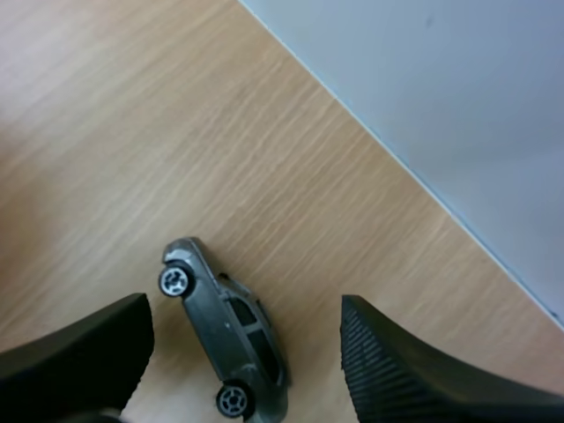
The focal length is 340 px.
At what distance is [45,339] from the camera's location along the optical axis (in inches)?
3.05

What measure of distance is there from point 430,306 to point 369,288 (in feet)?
0.081

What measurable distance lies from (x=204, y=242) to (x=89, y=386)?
0.197 feet

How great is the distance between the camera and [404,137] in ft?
0.414

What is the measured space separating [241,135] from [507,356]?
13.4 centimetres

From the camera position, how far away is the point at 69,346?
0.073 m

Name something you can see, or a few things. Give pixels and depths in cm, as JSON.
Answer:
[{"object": "little grey car", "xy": [226, 339], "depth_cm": 11.0}]

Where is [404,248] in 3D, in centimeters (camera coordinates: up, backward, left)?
(-1.3, -13.3, -4.7)

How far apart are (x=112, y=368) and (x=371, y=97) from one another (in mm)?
120

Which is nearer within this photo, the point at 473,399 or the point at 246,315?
the point at 473,399

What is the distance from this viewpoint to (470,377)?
0.207ft

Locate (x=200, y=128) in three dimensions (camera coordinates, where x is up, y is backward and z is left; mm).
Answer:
(34, -135, 33)

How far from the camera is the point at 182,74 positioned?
137 millimetres

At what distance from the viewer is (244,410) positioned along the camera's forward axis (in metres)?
0.106

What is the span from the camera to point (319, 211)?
0.133m

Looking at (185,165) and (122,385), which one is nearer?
(122,385)

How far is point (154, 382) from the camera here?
122 millimetres

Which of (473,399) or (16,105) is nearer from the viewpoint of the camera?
(473,399)
